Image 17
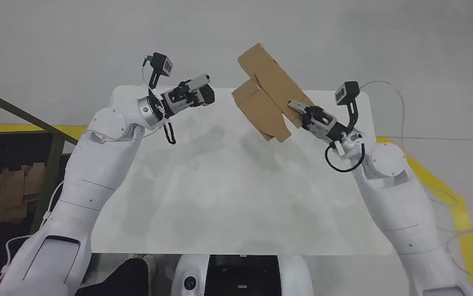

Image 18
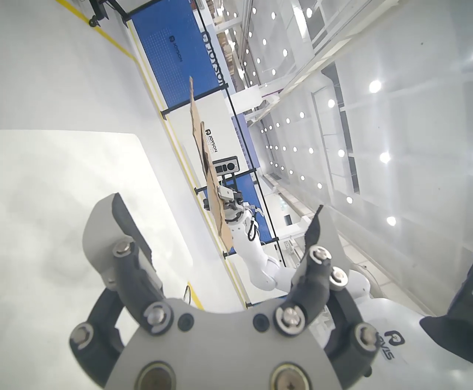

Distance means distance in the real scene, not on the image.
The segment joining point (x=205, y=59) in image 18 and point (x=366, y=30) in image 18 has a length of 10.8 feet.
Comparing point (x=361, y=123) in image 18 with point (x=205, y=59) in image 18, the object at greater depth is point (x=361, y=123) in image 18.
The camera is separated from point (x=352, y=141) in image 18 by 14.2 feet.
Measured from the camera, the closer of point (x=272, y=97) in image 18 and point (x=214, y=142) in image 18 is point (x=214, y=142) in image 18.
